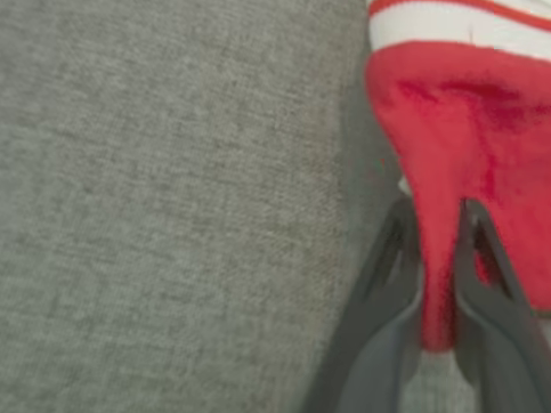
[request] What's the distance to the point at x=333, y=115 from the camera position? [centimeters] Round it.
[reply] 12 cm
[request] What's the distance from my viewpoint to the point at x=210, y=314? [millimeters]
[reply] 105 mm
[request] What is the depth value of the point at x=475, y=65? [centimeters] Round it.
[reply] 11 cm
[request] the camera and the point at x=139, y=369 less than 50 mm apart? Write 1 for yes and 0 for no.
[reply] 0
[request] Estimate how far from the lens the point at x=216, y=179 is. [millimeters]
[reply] 114 mm
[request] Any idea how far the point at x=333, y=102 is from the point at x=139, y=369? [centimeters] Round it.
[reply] 7 cm
